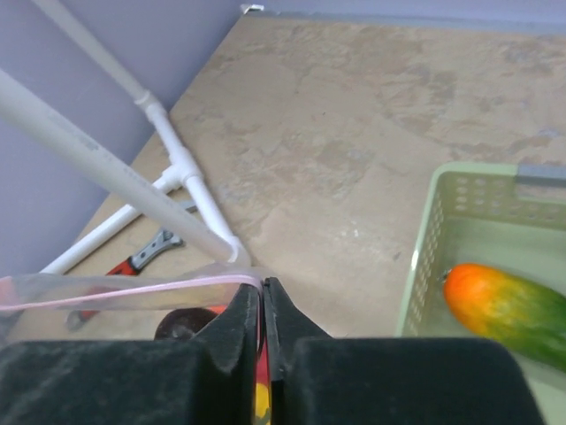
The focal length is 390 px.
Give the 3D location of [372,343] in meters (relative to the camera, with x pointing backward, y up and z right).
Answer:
(-0.035, -0.012, 0.008)

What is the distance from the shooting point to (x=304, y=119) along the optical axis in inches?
21.87

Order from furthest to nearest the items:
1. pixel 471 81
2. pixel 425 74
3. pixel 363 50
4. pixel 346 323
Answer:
pixel 363 50, pixel 425 74, pixel 471 81, pixel 346 323

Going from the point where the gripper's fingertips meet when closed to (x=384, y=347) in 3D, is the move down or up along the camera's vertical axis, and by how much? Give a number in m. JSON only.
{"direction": "up", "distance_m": 0.016}

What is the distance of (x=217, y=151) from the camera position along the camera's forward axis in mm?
591

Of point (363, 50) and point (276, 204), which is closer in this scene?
point (276, 204)

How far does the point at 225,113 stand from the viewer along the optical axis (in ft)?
2.05

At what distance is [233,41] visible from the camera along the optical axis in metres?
0.71

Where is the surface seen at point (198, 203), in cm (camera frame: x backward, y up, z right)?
(-51.9, 1.3, -11.5)

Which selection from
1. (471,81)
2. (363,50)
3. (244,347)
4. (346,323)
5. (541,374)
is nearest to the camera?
(244,347)

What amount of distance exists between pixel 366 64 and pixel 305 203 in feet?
0.77

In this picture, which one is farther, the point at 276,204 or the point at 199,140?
the point at 199,140

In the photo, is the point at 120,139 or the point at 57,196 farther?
the point at 120,139

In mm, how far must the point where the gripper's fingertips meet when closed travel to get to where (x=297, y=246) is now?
317

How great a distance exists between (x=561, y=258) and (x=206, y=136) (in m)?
0.49

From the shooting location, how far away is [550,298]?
0.988 ft

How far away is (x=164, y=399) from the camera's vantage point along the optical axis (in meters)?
0.03

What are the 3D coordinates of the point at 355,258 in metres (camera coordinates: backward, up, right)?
(-0.430, -0.052, 0.080)

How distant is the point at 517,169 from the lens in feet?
1.07

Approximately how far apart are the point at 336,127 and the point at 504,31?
242 millimetres

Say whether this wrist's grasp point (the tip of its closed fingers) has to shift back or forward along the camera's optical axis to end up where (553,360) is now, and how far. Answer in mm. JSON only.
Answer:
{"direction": "forward", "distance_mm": 148}

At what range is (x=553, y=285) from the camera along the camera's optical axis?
0.35 metres

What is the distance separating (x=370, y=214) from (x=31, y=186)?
0.50 meters

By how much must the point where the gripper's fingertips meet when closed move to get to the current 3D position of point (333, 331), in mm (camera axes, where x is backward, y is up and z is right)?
(-254, -96, 61)

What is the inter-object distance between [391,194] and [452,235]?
82 mm

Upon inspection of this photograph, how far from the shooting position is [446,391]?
32 mm

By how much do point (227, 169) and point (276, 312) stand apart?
479 millimetres
